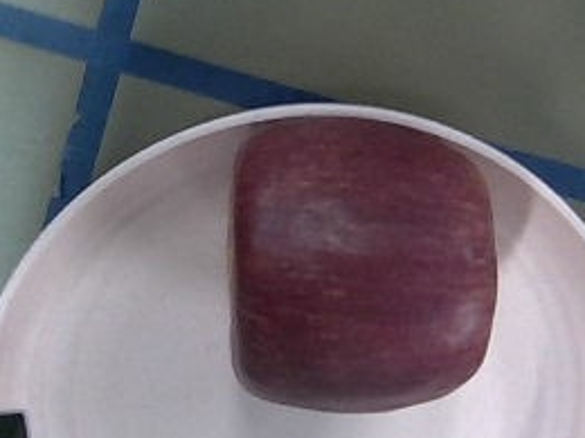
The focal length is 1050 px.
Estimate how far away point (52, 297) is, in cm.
30.6
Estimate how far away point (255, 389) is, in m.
0.258
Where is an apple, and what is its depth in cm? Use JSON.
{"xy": [363, 223], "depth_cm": 23.9}
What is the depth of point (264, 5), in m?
0.300
